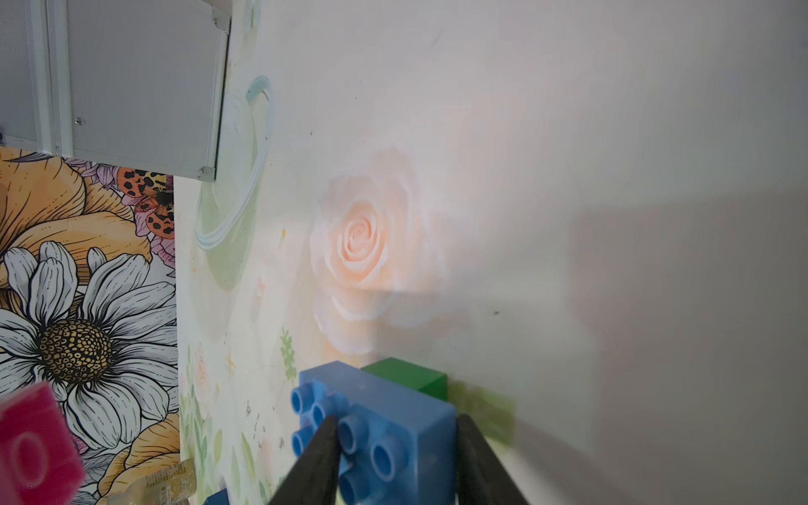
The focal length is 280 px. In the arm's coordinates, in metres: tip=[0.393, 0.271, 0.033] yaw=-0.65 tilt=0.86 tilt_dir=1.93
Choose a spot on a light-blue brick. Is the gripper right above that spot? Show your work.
Light-blue brick: at (393, 402)
Where the gripper would land: (398, 425)
Error right in the picture ≈ -0.004 m
Error up in the picture ≈ 0.005 m
Picture right, in the arm's axes = (cos(yaw), sin(yaw)) = (cos(-0.65), sin(-0.65)) = (0.796, -0.605)
Picture up, in the arm's axes = (-sin(yaw), cos(yaw)) = (0.605, 0.796)
Move = error right × picture right + error up × picture up = -0.004 × (0.796, -0.605) + 0.005 × (0.605, 0.796) = (0.000, 0.006) m
New position = tip + move = (0.393, 0.271) + (0.000, 0.006) = (0.393, 0.277) m
Length of the move = √(0.000² + 0.006²) = 0.006 m
Lined up (within 0.02 m)? 0.006 < 0.02, so yes
